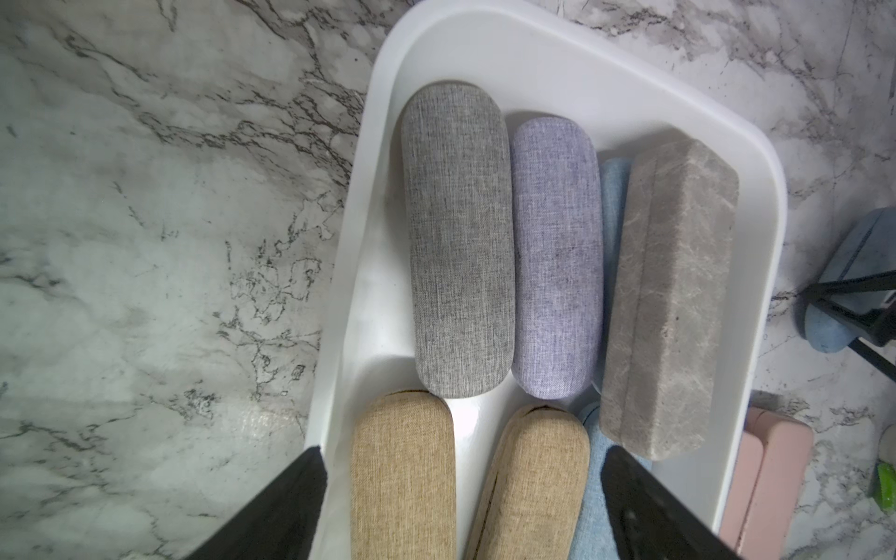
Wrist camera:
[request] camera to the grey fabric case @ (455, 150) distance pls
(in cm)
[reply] That's 15.5 cm.
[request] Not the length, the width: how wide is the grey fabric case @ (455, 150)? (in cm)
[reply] About 5.5 cm, judging by the image.
